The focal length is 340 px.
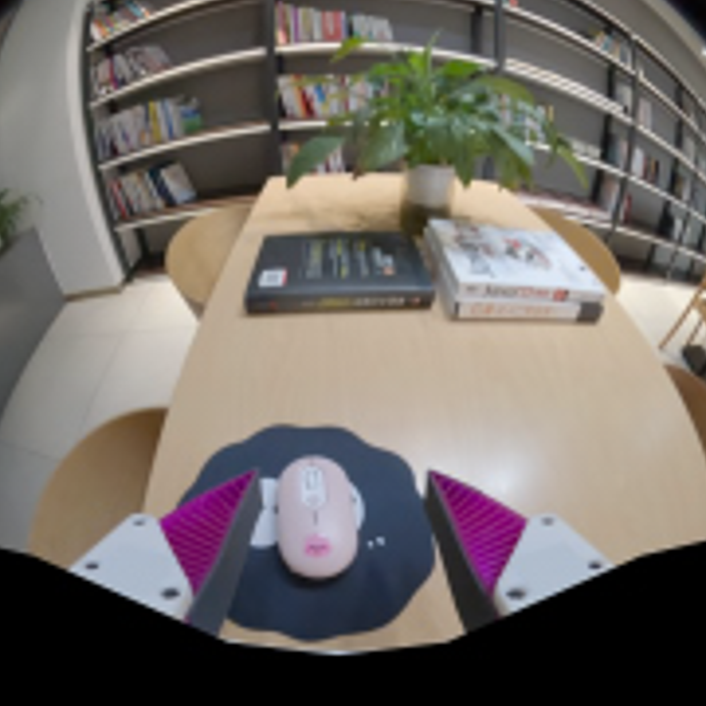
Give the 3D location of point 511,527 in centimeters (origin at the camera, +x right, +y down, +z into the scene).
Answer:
(5.6, 6.1, 10.0)

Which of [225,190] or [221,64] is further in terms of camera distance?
[225,190]

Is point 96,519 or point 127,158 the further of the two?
point 127,158

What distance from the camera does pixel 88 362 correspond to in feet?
4.67

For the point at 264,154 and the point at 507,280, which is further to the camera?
the point at 264,154

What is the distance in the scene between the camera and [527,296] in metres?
0.42

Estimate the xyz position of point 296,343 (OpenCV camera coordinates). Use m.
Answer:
(-0.067, -0.012, 0.402)

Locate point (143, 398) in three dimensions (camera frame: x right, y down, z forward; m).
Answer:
(-0.906, 0.202, 1.282)

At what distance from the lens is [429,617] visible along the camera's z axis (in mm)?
195

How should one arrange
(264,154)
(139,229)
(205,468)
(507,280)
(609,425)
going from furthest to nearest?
(139,229) → (264,154) → (507,280) → (609,425) → (205,468)

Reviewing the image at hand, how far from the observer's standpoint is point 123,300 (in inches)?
71.28

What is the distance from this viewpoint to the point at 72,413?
1186 mm

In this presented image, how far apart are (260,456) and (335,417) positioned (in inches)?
3.20

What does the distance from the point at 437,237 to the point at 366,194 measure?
1.171 ft

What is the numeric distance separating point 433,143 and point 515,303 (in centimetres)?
24.6

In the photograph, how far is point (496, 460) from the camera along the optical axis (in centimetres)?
29.3

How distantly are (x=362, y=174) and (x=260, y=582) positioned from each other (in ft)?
1.61

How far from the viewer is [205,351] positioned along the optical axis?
393mm

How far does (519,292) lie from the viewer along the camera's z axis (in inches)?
16.29

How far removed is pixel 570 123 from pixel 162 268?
2.92 m

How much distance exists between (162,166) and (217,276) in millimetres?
1472

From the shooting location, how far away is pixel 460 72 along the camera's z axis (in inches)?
16.93

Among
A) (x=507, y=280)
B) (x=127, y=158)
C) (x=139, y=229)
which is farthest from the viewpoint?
(x=139, y=229)
